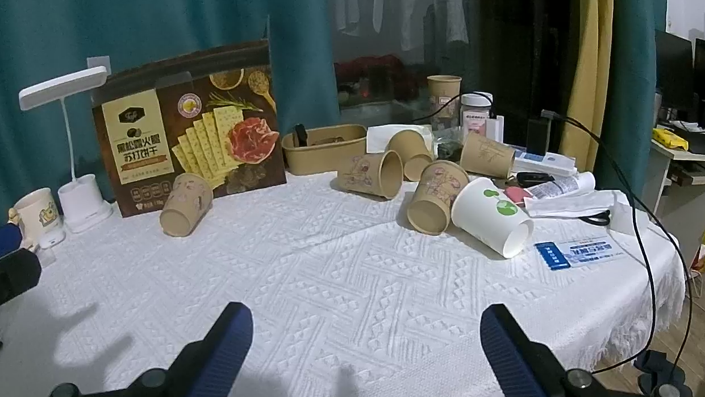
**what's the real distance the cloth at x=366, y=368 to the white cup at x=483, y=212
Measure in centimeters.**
21.4 centimeters

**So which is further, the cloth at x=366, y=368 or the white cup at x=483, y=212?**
The white cup

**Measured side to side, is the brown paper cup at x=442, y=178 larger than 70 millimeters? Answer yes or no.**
No

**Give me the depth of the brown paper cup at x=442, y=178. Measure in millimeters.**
436 millimeters

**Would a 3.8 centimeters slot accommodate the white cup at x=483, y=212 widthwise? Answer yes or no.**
No

